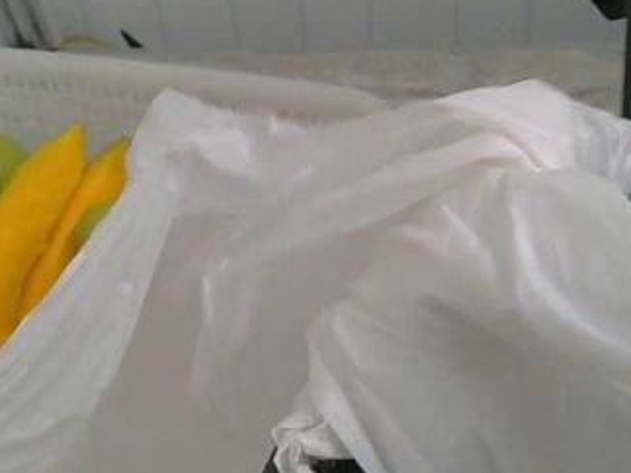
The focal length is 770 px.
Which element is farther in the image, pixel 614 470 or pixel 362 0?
pixel 362 0

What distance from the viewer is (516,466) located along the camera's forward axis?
0.104m

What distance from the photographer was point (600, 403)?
9.6 cm

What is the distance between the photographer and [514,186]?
10.1cm

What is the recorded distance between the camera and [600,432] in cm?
9.8

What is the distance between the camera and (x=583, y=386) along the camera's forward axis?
0.316 ft

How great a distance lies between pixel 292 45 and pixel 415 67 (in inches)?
7.00

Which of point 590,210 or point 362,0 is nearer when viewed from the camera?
point 590,210

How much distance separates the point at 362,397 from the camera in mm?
97

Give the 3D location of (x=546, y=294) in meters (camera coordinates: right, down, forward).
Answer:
(0.028, 0.007, 0.094)

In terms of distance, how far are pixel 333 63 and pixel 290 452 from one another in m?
0.582

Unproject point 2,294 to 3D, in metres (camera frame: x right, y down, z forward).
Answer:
(-0.165, 0.030, 0.403)

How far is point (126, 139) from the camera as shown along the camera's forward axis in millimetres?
487

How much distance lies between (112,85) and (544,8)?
15.75 inches

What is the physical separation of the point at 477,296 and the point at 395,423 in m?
0.019

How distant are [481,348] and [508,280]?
0.40 inches

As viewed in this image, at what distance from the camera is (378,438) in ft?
0.318

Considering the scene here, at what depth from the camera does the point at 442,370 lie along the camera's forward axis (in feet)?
0.331

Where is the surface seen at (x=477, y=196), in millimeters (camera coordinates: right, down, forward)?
(22, -5, 103)

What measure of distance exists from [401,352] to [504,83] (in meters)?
0.524
